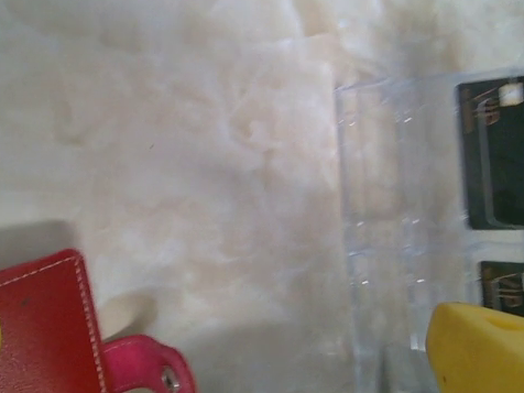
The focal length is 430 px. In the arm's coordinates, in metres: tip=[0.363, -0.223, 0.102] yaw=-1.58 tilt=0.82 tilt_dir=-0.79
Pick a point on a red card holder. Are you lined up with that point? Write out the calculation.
Red card holder: pixel (56, 369)
Where the gripper would land if lowered straight down: (84, 273)
Gap right in the picture ≈ -0.010 m
Gap up in the picture ≈ -0.031 m
Picture right, in the arm's axes = (cos(yaw), sin(yaw)) = (cos(-1.58), sin(-1.58)) = (-0.009, -1.000)
Picture up, in the arm's axes = (-sin(yaw), cos(yaw)) = (1.000, -0.009)
Move = gap right · picture right + gap up · picture up = -0.010 · (-0.009, -1.000) + (-0.031) · (1.000, -0.009) = (-0.031, 0.010) m
New position = tip + move = (0.363, -0.223) + (-0.031, 0.010) = (0.332, -0.213) m
Length of the move = √((-0.031)² + 0.010²) = 0.033 m
Lined up (within 0.02 m)? 0.033 ≥ 0.02, so no
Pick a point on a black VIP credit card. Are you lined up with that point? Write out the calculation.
Black VIP credit card: pixel (514, 120)
Where the gripper would land if lowered straight down: (84, 273)
Gap right in the picture ≈ 0.218 m
Gap up in the picture ≈ 0.071 m
Picture right, in the arm's axes = (cos(yaw), sin(yaw)) = (cos(-1.58), sin(-1.58)) = (-0.009, -1.000)
Picture up, in the arm's axes = (-sin(yaw), cos(yaw)) = (1.000, -0.009)
Move = gap right · picture right + gap up · picture up = 0.218 · (-0.009, -1.000) + 0.071 · (1.000, -0.009) = (0.069, -0.219) m
New position = tip + move = (0.363, -0.223) + (0.069, -0.219) = (0.432, -0.442) m
Length of the move = √(0.069² + (-0.219)²) = 0.230 m
Lined up (within 0.02 m)? 0.230 ≥ 0.02, so no
